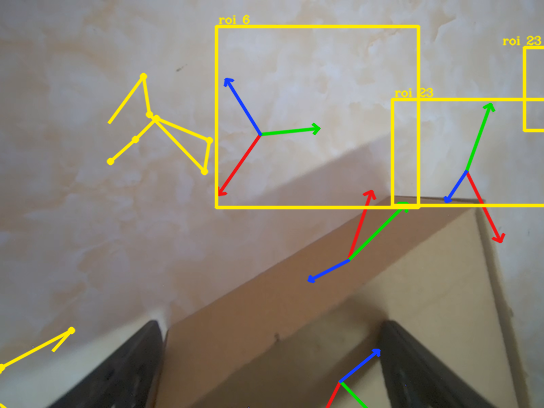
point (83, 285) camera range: 102 millimetres
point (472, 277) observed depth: 105 millimetres
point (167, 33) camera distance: 105 millimetres
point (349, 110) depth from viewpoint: 138 millimetres
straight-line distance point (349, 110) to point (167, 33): 103 millimetres
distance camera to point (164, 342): 110 millimetres
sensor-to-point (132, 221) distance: 106 millimetres
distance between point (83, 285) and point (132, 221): 33 millimetres
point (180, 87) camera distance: 108 millimetres
